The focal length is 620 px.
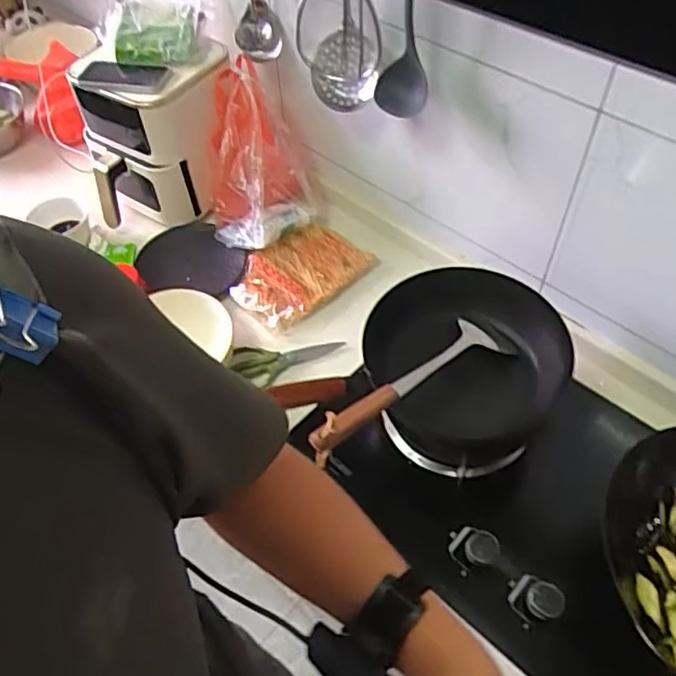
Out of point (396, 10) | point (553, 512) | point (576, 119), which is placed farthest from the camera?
point (553, 512)

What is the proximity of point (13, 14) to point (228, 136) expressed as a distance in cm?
110.3

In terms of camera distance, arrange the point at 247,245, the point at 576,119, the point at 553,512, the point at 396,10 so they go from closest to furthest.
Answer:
the point at 576,119 < the point at 396,10 < the point at 553,512 < the point at 247,245

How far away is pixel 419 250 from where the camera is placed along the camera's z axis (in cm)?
119.8

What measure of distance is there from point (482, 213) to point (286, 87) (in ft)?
1.61

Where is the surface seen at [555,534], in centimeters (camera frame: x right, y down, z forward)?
(37.6, 34.1, 106.7)

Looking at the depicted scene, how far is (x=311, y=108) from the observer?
1224 millimetres

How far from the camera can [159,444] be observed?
10.54 inches

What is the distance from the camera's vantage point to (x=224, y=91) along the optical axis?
1.17 m

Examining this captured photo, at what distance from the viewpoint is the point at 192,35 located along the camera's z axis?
111.9cm

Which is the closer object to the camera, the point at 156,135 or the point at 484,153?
the point at 484,153

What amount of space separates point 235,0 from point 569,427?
1027mm

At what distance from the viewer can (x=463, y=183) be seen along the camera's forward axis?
106.0 centimetres

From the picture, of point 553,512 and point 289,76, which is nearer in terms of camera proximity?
point 553,512

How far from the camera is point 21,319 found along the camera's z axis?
8.76 inches

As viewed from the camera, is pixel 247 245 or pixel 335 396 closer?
pixel 335 396

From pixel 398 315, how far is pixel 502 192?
265mm

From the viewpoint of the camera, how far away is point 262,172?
1.20 m

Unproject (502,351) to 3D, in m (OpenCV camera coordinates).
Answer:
(0.242, 0.020, 0.905)

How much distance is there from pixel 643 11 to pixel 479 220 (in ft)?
2.61

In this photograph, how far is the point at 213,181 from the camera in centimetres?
122.6

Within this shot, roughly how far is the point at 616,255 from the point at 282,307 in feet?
1.80

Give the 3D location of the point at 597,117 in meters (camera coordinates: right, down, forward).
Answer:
(0.328, -0.278, 0.777)
